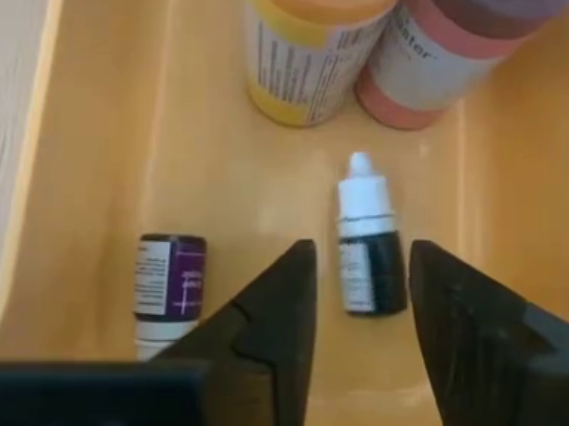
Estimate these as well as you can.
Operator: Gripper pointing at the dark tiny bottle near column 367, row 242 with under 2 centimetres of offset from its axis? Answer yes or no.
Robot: yes
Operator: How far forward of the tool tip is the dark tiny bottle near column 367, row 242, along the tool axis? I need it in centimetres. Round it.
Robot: roughly 3 centimetres
